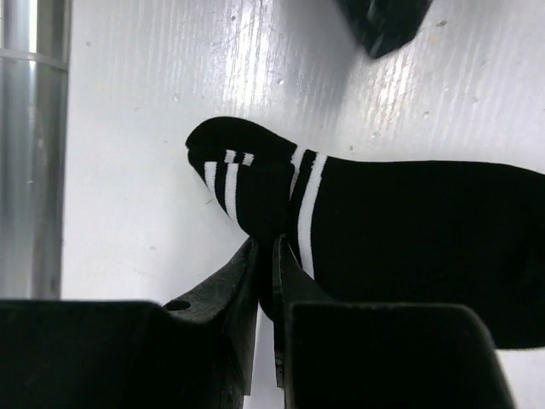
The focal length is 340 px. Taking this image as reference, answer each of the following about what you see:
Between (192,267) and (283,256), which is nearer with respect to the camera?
(283,256)

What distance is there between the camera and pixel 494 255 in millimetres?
144

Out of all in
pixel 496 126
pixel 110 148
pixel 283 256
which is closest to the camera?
pixel 283 256

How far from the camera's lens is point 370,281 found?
0.15m

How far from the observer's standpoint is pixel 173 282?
170 millimetres

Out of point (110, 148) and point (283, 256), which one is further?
point (110, 148)

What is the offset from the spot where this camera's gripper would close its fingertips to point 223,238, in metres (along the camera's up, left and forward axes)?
(0.001, 0.022, 0.014)

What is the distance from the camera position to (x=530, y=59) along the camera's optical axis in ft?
0.44

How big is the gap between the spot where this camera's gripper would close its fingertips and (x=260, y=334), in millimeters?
52

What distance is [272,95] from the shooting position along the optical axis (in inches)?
5.89

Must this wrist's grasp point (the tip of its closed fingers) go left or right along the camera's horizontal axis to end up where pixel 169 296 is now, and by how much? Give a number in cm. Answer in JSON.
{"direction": "left", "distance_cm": 5.1}

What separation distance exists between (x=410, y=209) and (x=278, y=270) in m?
0.07

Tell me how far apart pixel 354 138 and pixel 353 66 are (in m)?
0.03

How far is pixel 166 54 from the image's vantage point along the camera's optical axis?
0.15 meters

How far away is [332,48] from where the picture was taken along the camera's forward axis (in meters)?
0.14

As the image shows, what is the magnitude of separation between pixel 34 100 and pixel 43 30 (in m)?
0.03

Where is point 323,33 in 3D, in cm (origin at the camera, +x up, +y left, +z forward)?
(7.3, -1.9, 14.3)

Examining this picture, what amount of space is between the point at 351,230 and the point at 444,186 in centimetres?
4.4

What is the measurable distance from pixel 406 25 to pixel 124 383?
3.73 inches

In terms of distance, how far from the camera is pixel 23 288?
17.9 centimetres

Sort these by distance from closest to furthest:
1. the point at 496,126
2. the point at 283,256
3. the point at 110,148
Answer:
the point at 283,256
the point at 496,126
the point at 110,148

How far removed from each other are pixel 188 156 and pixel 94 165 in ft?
0.18

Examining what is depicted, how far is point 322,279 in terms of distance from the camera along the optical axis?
15.5 cm

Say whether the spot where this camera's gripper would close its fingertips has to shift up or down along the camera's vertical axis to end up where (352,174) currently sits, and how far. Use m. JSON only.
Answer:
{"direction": "up", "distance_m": 0.031}

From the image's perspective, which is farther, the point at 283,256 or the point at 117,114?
the point at 117,114

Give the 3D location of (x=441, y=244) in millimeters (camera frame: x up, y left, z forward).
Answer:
(-18, -71, 146)

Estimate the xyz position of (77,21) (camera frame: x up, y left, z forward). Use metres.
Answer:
(0.084, 0.094, 0.154)
